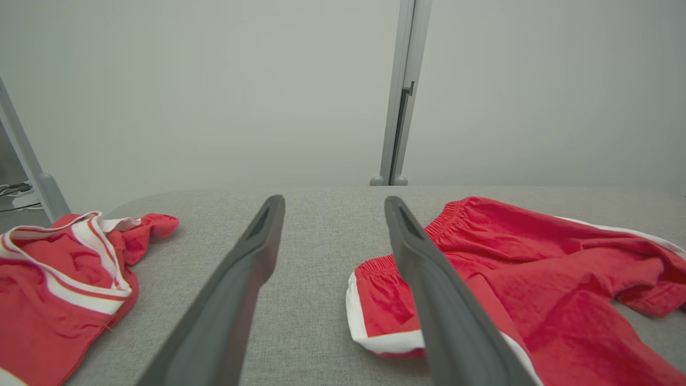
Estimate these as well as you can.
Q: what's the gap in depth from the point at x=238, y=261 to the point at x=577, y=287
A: 13.6 cm.
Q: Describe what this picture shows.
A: Two grey gripper fingers reach over a grey fabric-like surface with red and white clothing lying on the left and right, in front of a pale wall or panel.
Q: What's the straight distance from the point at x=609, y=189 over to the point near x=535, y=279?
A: ~45.5 cm
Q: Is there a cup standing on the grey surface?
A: No, there is no cup on the grey surface.
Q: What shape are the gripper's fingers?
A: They are long and narrow with rounded tips.
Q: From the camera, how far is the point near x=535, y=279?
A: It's roughly 21.2 cm from the lens.
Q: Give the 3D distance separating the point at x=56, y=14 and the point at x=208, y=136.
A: That's roughly 41.0 cm.
